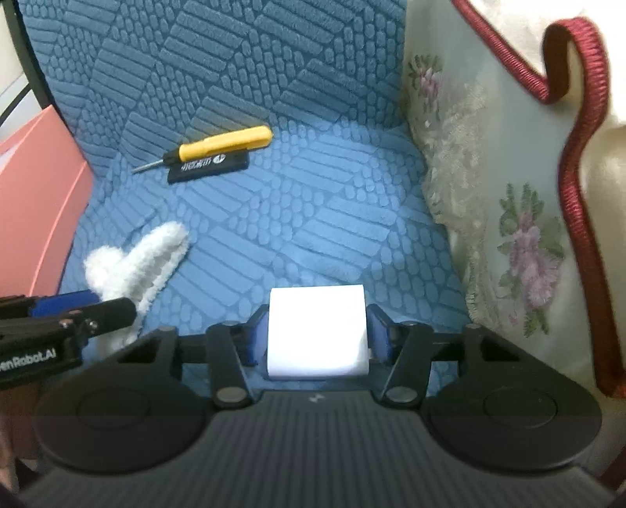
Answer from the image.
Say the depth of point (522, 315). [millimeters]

Looks like 111 mm.

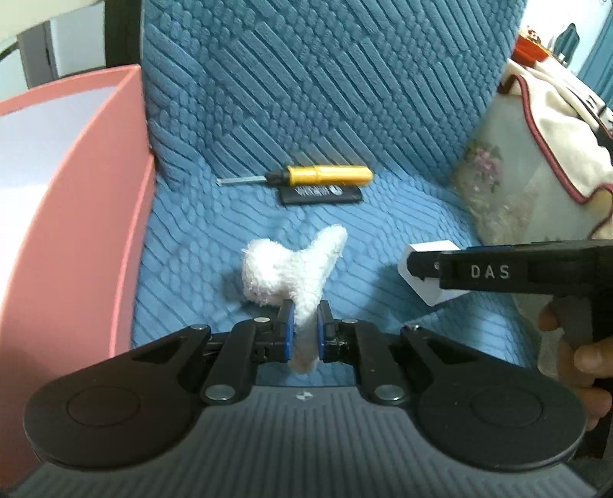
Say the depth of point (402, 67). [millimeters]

Looks like 224 mm.

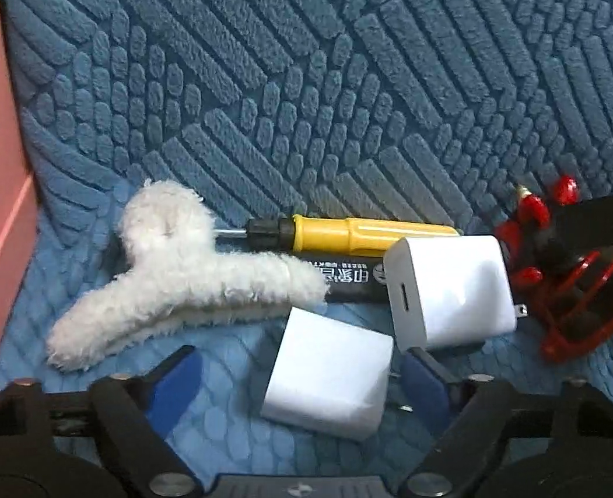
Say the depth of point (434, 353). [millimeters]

Looks like 195 mm.

